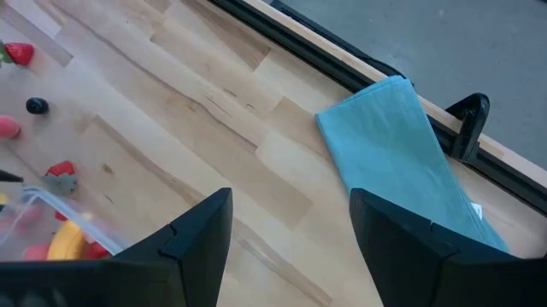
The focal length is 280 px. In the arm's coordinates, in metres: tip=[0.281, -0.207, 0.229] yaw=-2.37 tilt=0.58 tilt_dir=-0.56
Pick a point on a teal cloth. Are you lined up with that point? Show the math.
Teal cloth: pixel (402, 146)
Spot straight below the gripper: (311, 205)
Gap right in the image ≈ 0.108 m
Gap up in the image ≈ 0.068 m
Image right, in the arm's axes = (cos(yaw), sin(yaw)) = (cos(-2.37), sin(-2.37)) = (-0.717, -0.697)
Image up, in the arm's axes = (-sin(yaw), cos(yaw)) = (0.697, -0.717)
Move = gap right × image right + gap up × image up = 0.108 × (-0.717, -0.697) + 0.068 × (0.697, -0.717) = (-0.030, -0.124) m
New position = tip + move = (0.281, -0.207) + (-0.030, -0.124) = (0.251, -0.331) m
Distance to move = √((-0.030)² + (-0.124)²) = 0.128 m
Lined up (within 0.02 m)? 0.128 ≥ 0.02, so no
